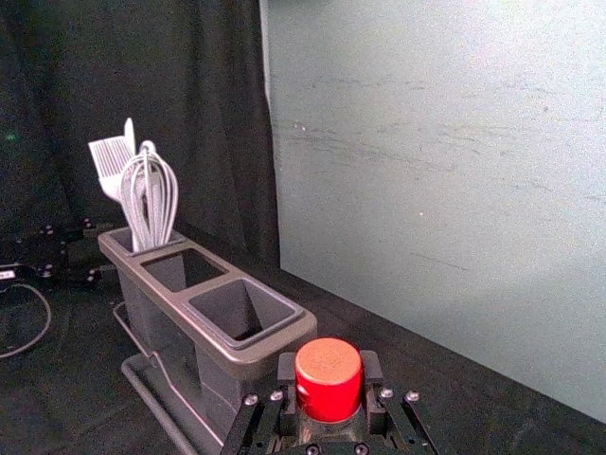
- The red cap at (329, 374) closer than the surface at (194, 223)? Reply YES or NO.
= YES.
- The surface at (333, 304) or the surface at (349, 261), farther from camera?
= surface at (349, 261)
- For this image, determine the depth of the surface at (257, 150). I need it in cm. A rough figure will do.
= 97
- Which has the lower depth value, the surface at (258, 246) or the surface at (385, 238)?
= surface at (385, 238)
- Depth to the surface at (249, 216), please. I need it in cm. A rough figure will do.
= 104
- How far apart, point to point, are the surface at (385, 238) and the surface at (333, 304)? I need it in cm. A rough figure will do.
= 35
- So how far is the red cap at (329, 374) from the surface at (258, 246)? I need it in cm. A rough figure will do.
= 94
